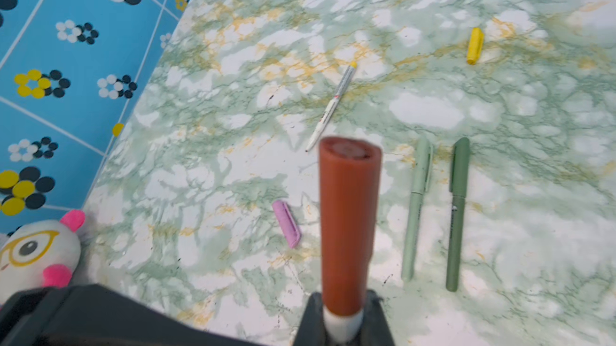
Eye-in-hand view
Query: How far away is the brown cap at pixel (346, 232) from the hand's fingertips?
Result: approx. 4.1 cm
Query: What left/right and up/down correction puts the yellow cap at pixel (475, 46) dead ahead of the jaws?
Result: 16.1 cm to the right, 0.4 cm up
Query: Which side of the fingers is the pink cap at pixel (287, 222) on, and how far over?
Result: 5.6 cm to the left
Query: Are the jaws nearer the dark green pen at pixel (456, 213) or the thin uncapped pen at pixel (331, 107)?
Result: the dark green pen
Query: Tool tip moves 42 cm along its heading. Still short of the pale green pen at pixel (416, 206) afterwards?
Result: nope
